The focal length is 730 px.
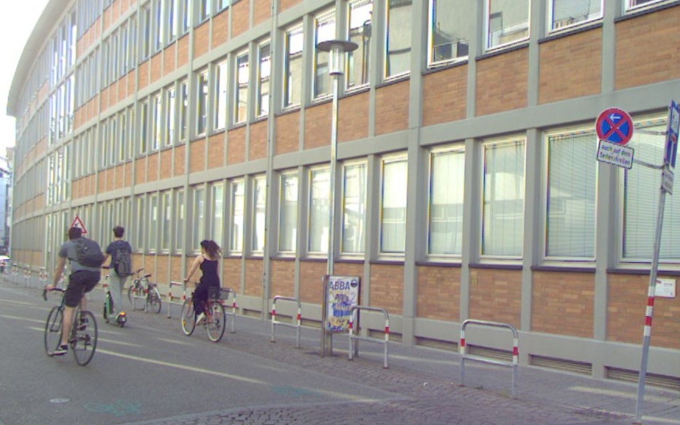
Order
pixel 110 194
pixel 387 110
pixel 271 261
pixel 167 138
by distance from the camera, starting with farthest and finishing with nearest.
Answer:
pixel 110 194
pixel 167 138
pixel 271 261
pixel 387 110

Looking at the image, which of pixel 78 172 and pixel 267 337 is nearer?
pixel 267 337

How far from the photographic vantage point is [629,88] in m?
9.70

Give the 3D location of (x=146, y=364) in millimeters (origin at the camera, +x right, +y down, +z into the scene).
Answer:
(-2428, 1841, 9035)

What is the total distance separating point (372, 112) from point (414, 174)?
1.84 meters

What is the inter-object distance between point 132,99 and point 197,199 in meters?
6.79

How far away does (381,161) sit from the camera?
14.0 metres

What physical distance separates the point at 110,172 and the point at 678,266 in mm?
23275

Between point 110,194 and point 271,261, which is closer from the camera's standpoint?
point 271,261

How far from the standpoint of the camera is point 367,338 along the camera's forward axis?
1340cm

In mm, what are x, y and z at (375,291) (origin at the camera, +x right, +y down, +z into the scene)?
(657, 1434, 13747)

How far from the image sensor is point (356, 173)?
14.7 meters

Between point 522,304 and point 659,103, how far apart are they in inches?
131

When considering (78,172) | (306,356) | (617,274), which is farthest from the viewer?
(78,172)

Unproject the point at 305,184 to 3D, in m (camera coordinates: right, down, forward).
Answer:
(-0.77, -0.58, 16.02)

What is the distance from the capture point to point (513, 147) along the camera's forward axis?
11.5 metres

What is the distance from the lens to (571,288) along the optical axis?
33.6ft

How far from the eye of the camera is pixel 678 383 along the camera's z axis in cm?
898

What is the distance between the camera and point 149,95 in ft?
80.8

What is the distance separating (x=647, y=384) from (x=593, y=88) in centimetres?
383

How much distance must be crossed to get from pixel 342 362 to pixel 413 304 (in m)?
2.54

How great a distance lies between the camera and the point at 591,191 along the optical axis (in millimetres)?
10235

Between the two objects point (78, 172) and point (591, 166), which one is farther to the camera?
point (78, 172)
